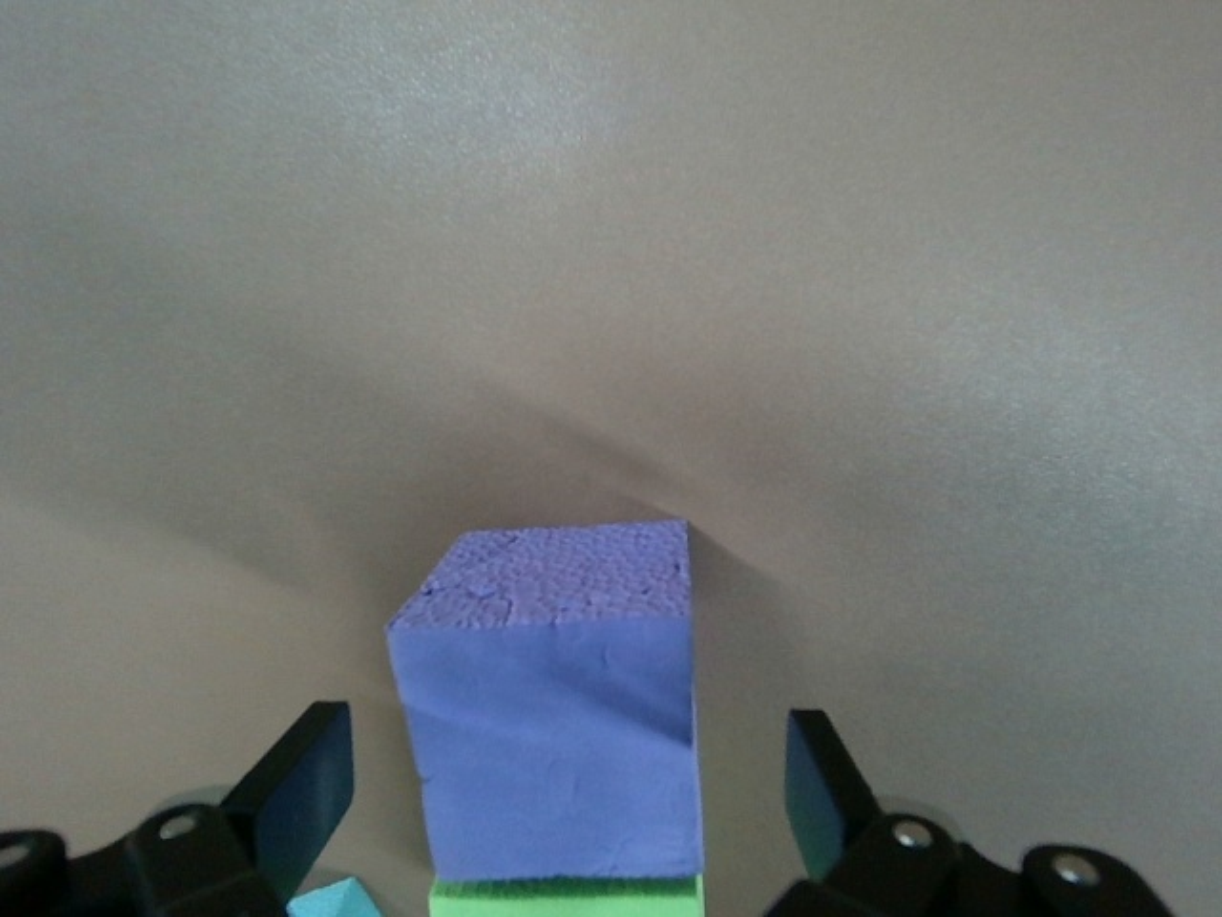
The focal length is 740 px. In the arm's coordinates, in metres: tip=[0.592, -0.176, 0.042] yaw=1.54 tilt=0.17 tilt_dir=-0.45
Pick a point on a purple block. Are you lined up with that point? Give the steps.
Purple block: at (552, 707)
Going straight down, the gripper lands at: (570, 746)
Offset right in the image: about -0.002 m
Offset up in the image: about 0.017 m
Image right, in the arm's axes = (cos(yaw), sin(yaw)) = (cos(1.54), sin(1.54)) = (0.031, 1.000)
Image up, in the arm's axes = (-sin(yaw), cos(yaw)) = (-1.000, 0.031)
Move = offset right * image right + offset up * image up = -0.002 * (0.031, 1.000) + 0.017 * (-1.000, 0.031) = (-0.017, -0.001) m
Goal = tip + move = (0.592, -0.176) + (-0.017, -0.001) = (0.575, -0.177) m
Length of the move = sqrt((-0.017)^2 + (-0.001)^2) = 0.017 m
Lined up (within 0.02 m)? 0.017 < 0.02, so yes
